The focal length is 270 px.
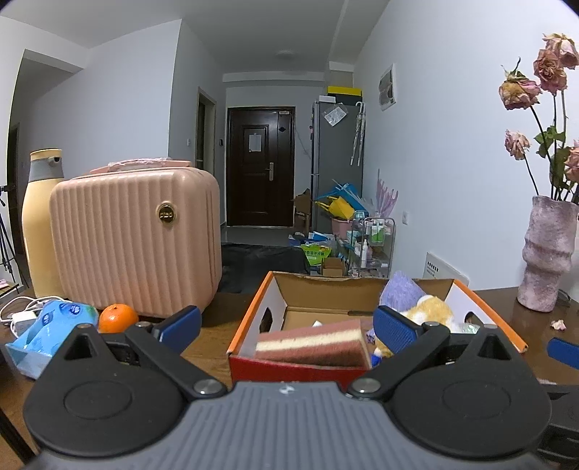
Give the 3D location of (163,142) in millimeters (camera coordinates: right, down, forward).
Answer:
(-1183, -941, 2256)

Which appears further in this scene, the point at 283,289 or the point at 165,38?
the point at 165,38

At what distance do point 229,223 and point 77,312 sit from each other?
14.635 feet

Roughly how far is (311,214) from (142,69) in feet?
7.970

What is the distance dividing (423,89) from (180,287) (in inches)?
64.55

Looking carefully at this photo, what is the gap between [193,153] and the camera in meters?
2.975

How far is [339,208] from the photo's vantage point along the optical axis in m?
2.460

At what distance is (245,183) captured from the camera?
4.490m

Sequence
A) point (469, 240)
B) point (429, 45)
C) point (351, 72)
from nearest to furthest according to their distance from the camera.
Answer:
point (469, 240)
point (429, 45)
point (351, 72)

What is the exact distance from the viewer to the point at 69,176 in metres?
2.261

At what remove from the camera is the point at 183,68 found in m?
2.271

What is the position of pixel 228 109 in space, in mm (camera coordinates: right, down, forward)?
(-1016, -2251, 4157)

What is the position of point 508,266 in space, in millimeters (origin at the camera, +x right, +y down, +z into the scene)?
(773, 86, 716)

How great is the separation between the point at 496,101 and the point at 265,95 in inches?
160.95

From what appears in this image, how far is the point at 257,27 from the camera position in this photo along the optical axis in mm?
2326

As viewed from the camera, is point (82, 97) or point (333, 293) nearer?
point (333, 293)

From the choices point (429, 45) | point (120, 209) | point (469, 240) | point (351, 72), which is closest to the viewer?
point (120, 209)

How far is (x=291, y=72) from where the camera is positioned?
147.78 inches

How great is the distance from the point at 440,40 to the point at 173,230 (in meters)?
1.548

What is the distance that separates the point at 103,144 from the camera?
7.256ft

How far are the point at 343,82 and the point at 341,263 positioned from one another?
7.984 ft

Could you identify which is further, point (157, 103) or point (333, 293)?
point (157, 103)

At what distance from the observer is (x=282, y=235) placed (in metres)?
4.154
